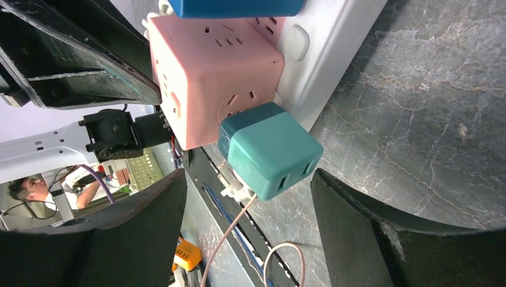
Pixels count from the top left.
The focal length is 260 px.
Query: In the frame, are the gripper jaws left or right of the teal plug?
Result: left
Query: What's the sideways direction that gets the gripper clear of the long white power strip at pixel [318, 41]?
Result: left
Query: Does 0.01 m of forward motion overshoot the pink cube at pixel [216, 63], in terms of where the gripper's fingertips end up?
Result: no
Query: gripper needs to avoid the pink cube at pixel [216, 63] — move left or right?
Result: right
